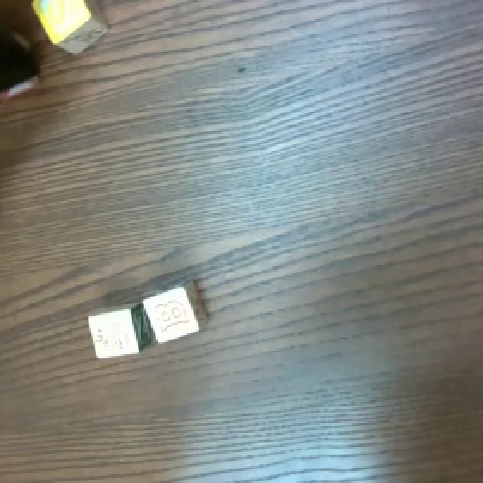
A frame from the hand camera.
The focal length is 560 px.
For my lab report, what is the width of the block at x=172, y=308?
3.5 cm
depth from camera for the block at x=172, y=308
35.6 cm
